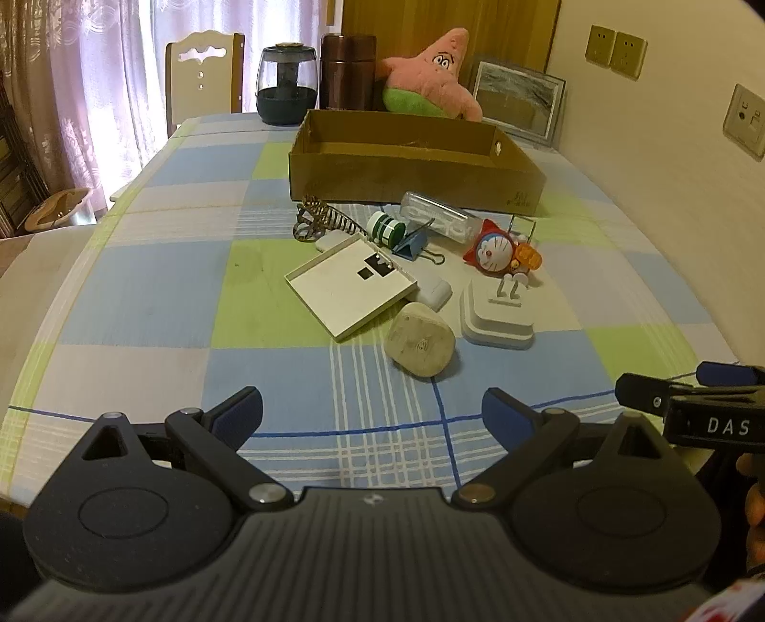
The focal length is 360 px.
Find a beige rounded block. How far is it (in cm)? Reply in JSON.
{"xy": [420, 342], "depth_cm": 25.7}
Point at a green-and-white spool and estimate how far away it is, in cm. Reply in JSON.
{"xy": [383, 229], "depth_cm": 37.1}
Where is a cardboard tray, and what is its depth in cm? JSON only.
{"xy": [359, 156], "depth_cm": 39.4}
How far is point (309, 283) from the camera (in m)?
0.326
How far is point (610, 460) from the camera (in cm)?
6.1
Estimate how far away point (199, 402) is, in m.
0.234
